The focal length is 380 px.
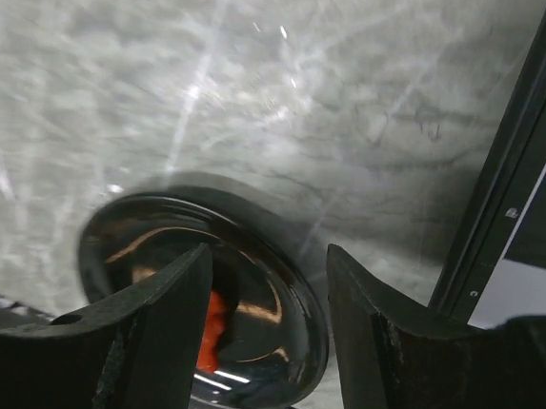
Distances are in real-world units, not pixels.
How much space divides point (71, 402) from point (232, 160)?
12.4cm

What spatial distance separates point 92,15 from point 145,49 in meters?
0.027

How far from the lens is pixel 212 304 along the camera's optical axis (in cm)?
19.3

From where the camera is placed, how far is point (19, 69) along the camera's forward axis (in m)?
0.188

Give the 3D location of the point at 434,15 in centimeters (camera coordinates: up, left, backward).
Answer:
(6.1, -5.2, -11.8)

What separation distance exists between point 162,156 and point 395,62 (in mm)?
113

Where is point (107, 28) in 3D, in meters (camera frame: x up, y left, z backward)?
(0.076, 0.071, -0.161)

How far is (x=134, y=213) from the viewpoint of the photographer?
181 millimetres

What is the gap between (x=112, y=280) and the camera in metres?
0.213

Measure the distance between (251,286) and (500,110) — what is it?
13.1 centimetres

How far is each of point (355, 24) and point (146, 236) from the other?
0.138 meters

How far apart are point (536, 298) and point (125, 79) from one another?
0.617ft

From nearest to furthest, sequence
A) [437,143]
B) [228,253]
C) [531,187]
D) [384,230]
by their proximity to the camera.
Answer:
[531,187]
[437,143]
[384,230]
[228,253]

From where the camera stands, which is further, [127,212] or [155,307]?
[127,212]

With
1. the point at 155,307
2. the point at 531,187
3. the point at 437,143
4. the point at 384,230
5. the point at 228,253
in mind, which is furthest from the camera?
the point at 228,253

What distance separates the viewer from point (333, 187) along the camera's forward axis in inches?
6.25

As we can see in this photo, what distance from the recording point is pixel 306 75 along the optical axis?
0.141m

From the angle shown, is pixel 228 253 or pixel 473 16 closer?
pixel 473 16

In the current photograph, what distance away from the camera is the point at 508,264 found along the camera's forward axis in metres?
0.127

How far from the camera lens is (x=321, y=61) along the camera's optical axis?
0.449 feet

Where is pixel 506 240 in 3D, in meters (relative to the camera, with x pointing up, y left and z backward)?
(-0.012, -0.079, -0.124)

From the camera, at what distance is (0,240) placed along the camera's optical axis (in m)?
0.268
